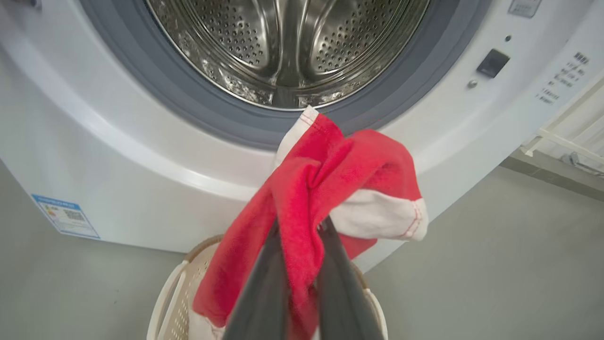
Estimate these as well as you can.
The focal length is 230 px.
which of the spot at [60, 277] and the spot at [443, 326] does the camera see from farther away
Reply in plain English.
Of the spot at [60, 277] and the spot at [443, 326], the camera is farther from the spot at [443, 326].
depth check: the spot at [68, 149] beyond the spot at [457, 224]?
No.
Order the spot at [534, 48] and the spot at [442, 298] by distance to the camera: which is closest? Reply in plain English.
Checking the spot at [534, 48] against the spot at [442, 298], the one with less depth is the spot at [534, 48].
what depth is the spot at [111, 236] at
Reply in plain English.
Relative to the camera, the spot at [111, 236] sits at a depth of 38.4 cm.
